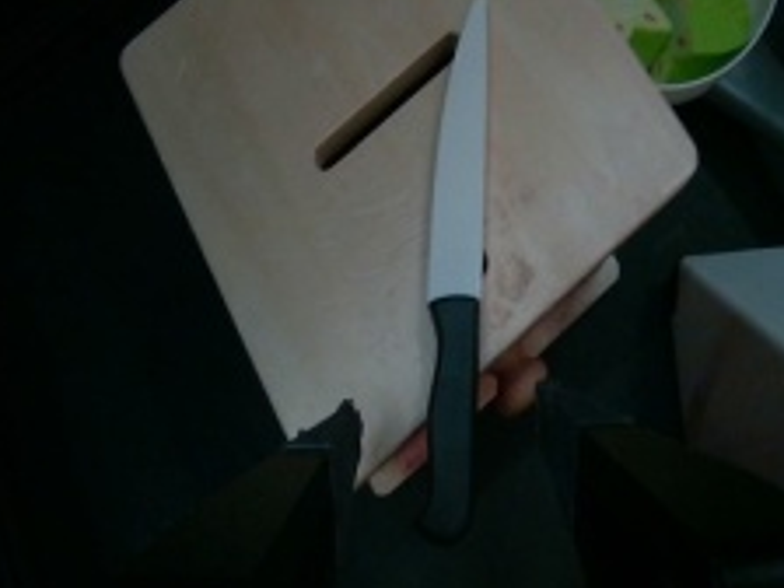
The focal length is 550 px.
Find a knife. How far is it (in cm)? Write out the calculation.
Location: (456, 211)
Edge pixels: (428, 266), (481, 268)
Apparent size = sqrt((481 - 428)**2 + (268 - 266)**2) = 53 px
Actual size ~ 1.6 cm
Depth = focal length * actual size / apparent size = 550 * 1.6 / 53 = 16.6 cm
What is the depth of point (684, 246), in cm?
29.5
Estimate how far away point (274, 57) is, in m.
0.200
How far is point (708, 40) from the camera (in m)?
0.273
